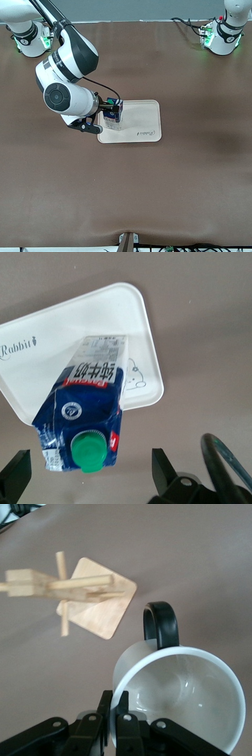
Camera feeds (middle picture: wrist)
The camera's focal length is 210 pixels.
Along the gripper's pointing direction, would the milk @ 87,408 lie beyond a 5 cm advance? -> No.
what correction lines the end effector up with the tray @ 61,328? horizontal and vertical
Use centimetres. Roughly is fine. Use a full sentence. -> To point right at the tray @ 61,328, I need to shift 6 cm to the left and 12 cm up.
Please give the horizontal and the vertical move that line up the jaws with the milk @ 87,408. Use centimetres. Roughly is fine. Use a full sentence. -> The gripper is lined up with the milk @ 87,408 once it moves 0 cm to the left and 3 cm up.
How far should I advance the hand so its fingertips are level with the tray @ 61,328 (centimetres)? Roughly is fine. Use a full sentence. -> Along where the gripper points, the separation between its tips and the tray @ 61,328 is 18 cm.
